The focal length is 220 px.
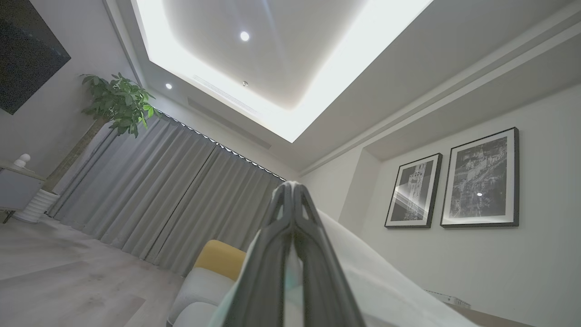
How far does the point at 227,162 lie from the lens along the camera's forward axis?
378.2cm

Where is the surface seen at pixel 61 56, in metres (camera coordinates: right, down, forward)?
(-2.063, -1.052, 1.870)

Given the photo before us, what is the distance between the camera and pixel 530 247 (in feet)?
3.073

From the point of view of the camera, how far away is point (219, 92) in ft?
10.311

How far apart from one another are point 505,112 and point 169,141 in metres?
3.967

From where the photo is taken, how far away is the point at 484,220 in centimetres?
115.7

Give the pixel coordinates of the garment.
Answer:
(381, 282)

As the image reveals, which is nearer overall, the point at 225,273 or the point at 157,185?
the point at 225,273

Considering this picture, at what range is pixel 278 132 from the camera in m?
3.287

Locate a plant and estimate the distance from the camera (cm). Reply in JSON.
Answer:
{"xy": [118, 102], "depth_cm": 257.1}

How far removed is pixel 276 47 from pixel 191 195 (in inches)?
97.88

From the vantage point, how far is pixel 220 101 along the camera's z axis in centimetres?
318.7

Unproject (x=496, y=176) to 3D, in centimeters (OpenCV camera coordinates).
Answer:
(117.0, 1.8, 122.2)

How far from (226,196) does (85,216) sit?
189.6cm

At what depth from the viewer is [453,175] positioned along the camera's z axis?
59.18 inches

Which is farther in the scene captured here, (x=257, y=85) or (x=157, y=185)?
(x=157, y=185)

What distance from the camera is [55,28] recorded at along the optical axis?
1769mm

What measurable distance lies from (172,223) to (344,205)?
258.1cm
